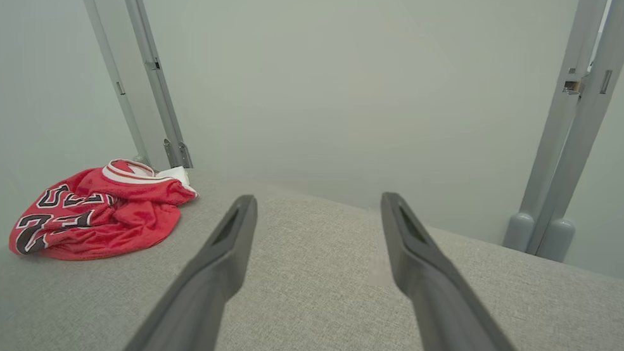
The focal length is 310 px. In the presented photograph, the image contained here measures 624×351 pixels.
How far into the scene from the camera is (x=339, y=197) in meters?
0.754

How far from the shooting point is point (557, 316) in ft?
0.794

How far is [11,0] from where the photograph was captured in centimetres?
58.1

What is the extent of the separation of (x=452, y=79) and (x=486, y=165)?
0.533 ft

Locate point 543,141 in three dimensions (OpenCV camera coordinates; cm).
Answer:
(36.6, -5.4, 49.0)

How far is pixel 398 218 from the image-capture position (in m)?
0.096

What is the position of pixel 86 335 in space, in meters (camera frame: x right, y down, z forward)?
(-0.190, 0.135, 0.252)

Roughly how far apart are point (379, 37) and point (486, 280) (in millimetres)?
431

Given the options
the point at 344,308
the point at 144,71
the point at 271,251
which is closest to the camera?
the point at 344,308

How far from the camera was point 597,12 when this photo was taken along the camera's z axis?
1.292 feet

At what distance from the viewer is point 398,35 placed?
0.528 metres

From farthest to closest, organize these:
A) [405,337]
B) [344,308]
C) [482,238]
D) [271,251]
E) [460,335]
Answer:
[482,238], [271,251], [344,308], [405,337], [460,335]

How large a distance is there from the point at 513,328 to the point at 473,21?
1.404 ft

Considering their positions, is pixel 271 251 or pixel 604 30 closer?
pixel 271 251

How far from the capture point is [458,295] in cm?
7.0

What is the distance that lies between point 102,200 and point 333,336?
12.98 inches

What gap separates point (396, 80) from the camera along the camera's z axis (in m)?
0.563

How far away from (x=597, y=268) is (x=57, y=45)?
3.825ft

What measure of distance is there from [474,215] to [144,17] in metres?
0.932

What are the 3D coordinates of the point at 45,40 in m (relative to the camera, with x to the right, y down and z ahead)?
(-0.579, -0.295, 0.649)

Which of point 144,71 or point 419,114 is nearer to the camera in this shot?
point 419,114

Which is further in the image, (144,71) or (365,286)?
(144,71)

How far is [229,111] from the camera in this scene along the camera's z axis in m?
0.815
